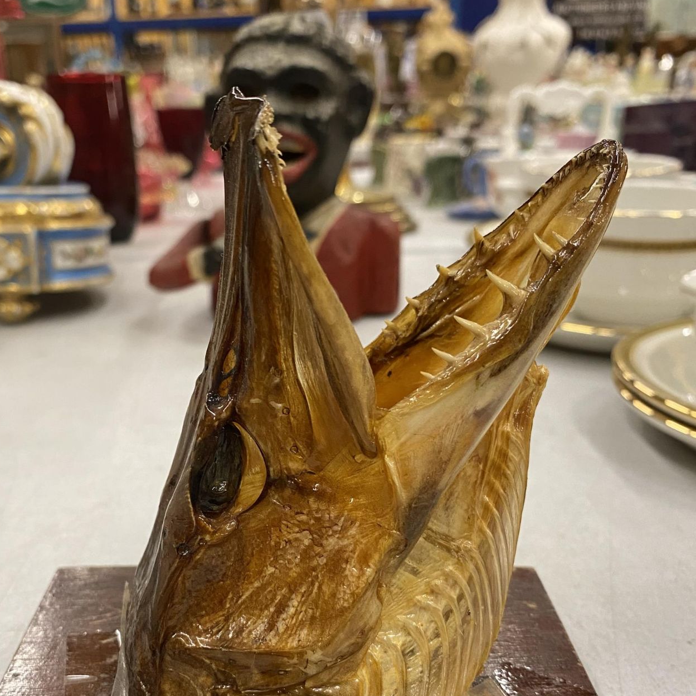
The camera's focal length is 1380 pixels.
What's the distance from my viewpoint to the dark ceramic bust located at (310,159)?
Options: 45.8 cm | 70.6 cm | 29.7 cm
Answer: 70.6 cm
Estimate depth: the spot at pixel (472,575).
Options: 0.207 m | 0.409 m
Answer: 0.409 m
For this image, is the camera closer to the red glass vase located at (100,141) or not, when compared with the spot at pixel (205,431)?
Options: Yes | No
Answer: No
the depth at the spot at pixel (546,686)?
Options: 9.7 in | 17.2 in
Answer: 17.2 in
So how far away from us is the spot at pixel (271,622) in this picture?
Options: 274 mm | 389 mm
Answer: 389 mm
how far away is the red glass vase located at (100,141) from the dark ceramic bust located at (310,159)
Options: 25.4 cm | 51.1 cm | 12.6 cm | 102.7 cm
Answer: 25.4 cm
